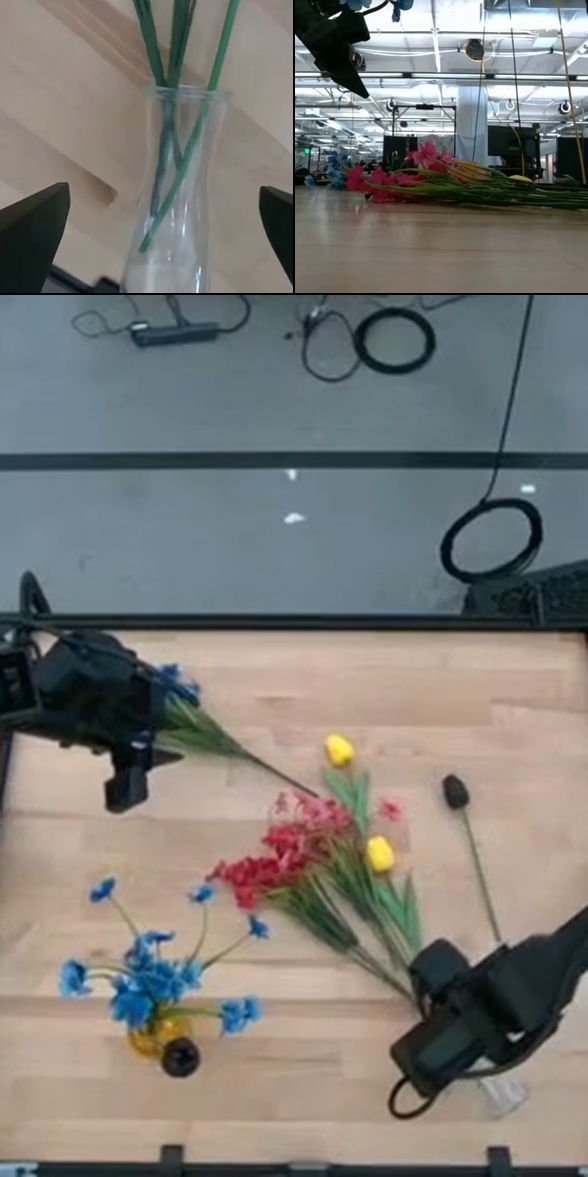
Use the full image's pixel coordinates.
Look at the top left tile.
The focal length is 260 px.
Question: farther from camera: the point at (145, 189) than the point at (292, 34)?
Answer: Yes.

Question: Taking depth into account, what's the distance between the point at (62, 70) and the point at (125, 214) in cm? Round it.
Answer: 11

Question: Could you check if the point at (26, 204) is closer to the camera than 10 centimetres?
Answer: Yes.

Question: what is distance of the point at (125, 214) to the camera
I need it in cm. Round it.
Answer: 20

